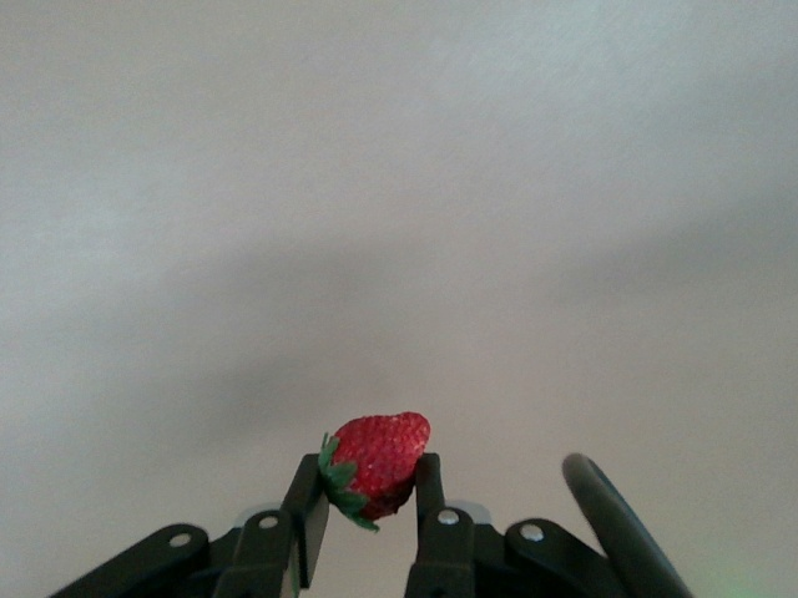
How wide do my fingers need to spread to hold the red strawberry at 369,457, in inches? 1.2 inches
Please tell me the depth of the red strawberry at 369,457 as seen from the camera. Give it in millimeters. 143 millimeters
